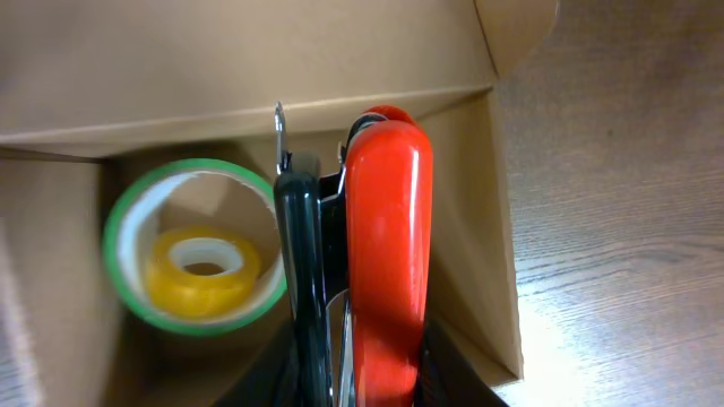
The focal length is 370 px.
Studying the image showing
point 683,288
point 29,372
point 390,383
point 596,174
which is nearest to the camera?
point 390,383

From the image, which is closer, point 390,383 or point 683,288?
point 390,383

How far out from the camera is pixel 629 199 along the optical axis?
0.290 metres

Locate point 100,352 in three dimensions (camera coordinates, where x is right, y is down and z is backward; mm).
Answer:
(-123, 69, -170)

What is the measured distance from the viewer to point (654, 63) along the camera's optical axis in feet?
0.929

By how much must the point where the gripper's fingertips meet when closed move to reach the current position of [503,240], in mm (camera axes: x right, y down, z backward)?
(63, -18, -65)

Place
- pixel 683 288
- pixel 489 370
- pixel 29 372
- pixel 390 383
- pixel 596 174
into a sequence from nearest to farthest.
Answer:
pixel 390 383 < pixel 29 372 < pixel 489 370 < pixel 596 174 < pixel 683 288

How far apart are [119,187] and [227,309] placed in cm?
9.9

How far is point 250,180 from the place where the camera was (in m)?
0.180

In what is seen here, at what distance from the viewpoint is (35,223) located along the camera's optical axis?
0.464 feet

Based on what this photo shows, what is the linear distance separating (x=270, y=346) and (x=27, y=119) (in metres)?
0.124

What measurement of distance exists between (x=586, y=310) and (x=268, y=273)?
25.1 centimetres

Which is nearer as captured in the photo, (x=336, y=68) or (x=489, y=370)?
(x=336, y=68)

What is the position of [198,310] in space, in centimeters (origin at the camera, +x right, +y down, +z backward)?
(-8.2, 5.3, -18.3)

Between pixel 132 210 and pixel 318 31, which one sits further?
pixel 132 210

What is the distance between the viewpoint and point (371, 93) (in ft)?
0.488

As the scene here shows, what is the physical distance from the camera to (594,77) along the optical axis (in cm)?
27.3

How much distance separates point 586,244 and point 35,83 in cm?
33.9

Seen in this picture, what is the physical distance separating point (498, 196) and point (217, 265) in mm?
162

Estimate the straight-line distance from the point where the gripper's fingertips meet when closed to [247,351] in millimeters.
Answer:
174

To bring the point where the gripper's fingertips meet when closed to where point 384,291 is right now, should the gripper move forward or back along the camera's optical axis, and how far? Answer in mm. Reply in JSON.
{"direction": "back", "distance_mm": 25}

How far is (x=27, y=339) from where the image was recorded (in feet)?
0.430

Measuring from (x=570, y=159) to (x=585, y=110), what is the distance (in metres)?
0.039

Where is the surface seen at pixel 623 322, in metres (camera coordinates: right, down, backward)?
(0.216, 0.098, -0.301)

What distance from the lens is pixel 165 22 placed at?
0.453 ft

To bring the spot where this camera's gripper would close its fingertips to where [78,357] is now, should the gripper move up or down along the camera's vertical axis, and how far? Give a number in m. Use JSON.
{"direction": "down", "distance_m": 0.032}

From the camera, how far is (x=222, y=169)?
175mm
